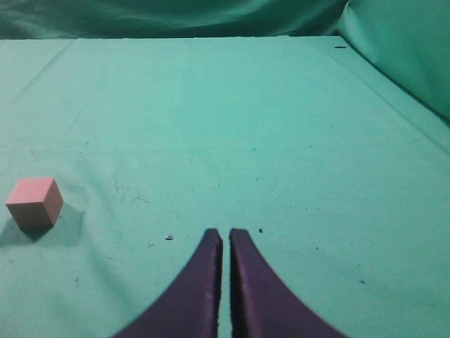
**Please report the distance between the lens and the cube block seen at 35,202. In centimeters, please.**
27.6 centimeters

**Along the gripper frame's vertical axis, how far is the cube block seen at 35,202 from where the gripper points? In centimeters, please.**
7.5 centimeters down

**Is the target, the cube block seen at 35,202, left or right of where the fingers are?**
left

